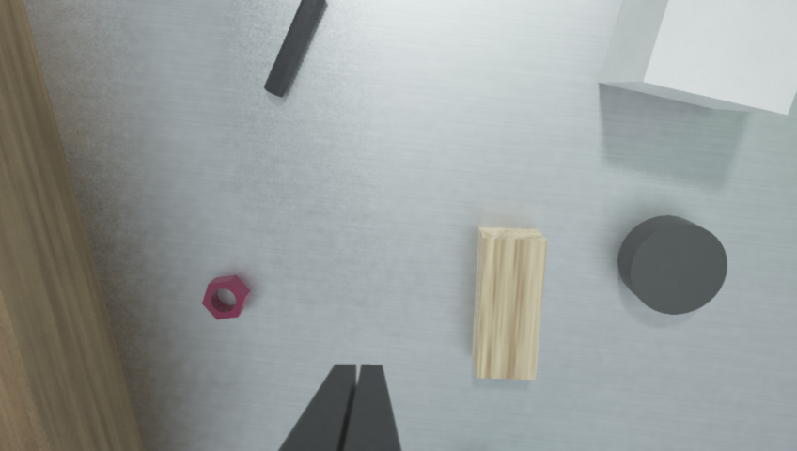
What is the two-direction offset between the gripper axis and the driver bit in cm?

left by 3 centimeters, up by 8 centimeters

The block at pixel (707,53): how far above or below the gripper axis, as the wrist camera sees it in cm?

up by 7 centimeters

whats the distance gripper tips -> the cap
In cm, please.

~15 centimeters

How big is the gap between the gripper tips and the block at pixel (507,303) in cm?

~12 centimeters

